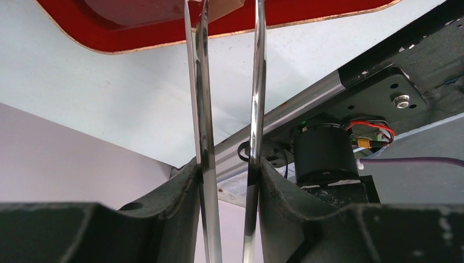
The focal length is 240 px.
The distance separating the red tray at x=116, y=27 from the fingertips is 14.5 cm.
